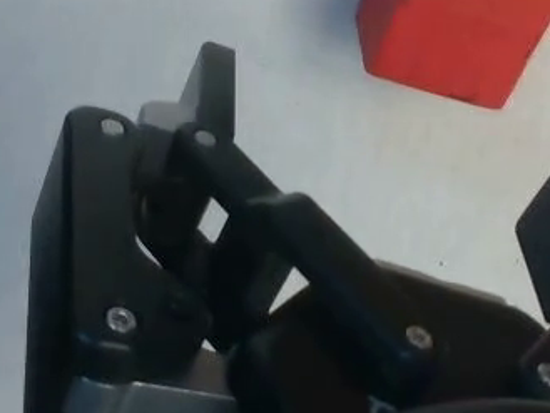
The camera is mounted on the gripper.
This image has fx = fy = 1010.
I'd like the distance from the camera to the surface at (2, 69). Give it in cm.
Estimated at 40.0 cm.
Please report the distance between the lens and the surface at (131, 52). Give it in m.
The surface at (131, 52) sits about 0.396 m away.
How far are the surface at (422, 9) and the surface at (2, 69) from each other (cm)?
Close to 16.8 cm.
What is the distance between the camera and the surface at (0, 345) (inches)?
Roughly 19.0 in.
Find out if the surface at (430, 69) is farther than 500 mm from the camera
nope
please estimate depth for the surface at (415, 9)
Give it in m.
0.329 m or so.
